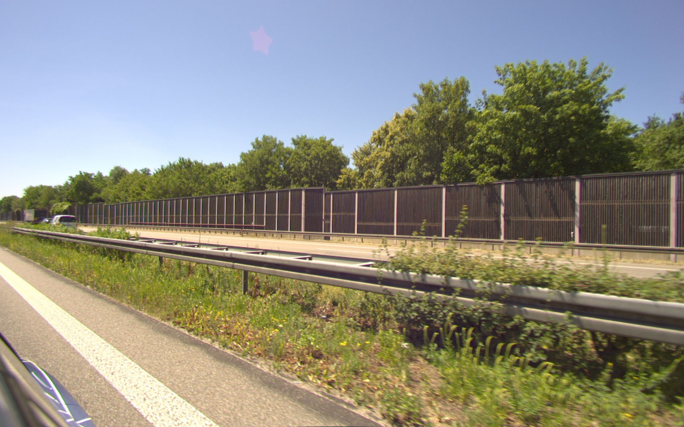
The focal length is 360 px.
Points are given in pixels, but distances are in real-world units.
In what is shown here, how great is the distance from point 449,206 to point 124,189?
71544 mm

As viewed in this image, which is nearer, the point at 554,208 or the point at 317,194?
the point at 554,208

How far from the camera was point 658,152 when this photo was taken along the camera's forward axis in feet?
79.1

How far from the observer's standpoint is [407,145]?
89.1 feet

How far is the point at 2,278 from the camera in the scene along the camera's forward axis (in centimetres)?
860

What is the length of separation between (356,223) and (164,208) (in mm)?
37494

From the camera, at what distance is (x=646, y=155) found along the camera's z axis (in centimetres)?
2479

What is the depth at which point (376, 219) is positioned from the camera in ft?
95.8

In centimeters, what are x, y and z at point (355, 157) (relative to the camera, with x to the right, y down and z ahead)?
(185, -532, 3579)

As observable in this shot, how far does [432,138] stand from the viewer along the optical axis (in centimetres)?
2674

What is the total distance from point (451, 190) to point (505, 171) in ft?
11.8

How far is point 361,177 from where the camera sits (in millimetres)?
35471

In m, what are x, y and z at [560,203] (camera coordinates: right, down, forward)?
(12.98, -0.53, 20.57)

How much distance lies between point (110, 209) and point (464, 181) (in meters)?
76.0

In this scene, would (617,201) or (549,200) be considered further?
(549,200)

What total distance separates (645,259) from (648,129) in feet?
40.5

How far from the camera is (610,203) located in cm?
1902

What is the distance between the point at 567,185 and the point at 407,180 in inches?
430

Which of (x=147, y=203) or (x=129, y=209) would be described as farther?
(x=129, y=209)

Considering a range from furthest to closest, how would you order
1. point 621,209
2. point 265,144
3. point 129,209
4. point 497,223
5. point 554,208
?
point 129,209 > point 265,144 > point 497,223 > point 554,208 > point 621,209

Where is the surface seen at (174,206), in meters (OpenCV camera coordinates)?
(-24.09, -0.81, 52.69)

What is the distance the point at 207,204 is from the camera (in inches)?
1815

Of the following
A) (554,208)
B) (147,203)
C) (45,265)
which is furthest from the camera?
(147,203)
